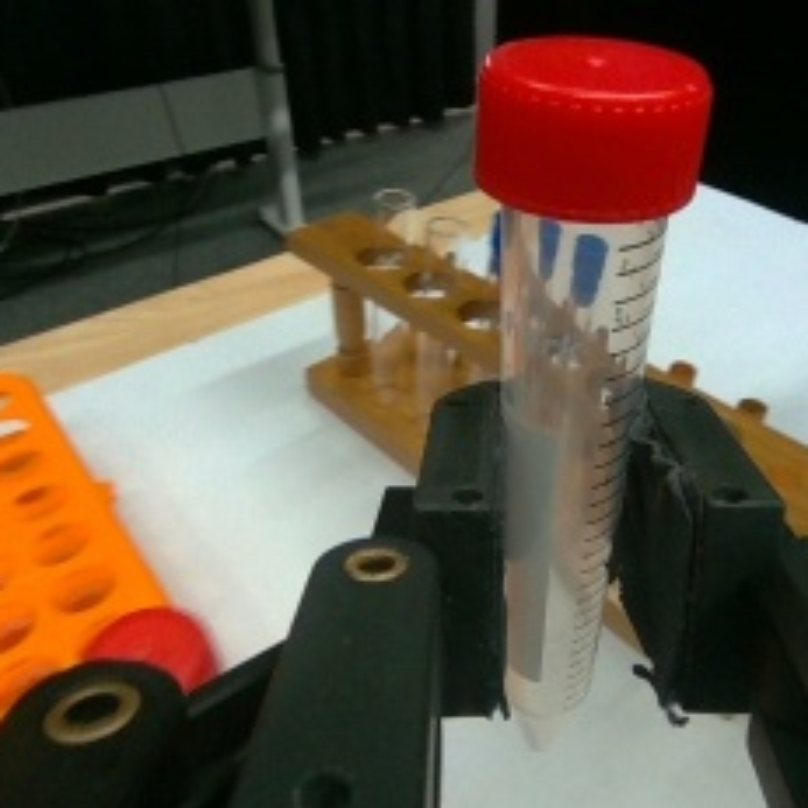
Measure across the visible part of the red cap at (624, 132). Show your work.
Actual size ~ 1.9 cm
Endpoints: (476, 118), (706, 141)
Size in pixels = sqrt((706 - 476)**2 + (141 - 118)**2) = 231 px
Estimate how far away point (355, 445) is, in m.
0.34
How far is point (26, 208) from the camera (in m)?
1.92
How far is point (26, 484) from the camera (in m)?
0.25
